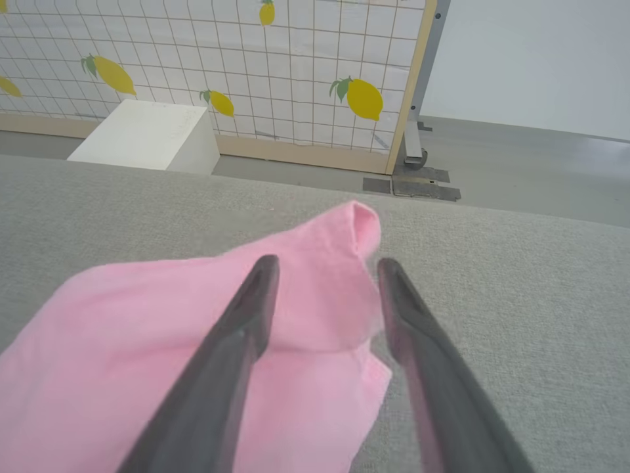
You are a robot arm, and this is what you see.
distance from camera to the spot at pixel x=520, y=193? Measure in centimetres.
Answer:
85 centimetres
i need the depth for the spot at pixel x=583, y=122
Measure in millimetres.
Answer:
819 millimetres
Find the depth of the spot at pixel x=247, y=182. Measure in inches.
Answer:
13 inches
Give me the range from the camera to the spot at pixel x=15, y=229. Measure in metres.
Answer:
0.26 metres
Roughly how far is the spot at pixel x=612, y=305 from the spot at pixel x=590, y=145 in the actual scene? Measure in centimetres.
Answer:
88 centimetres
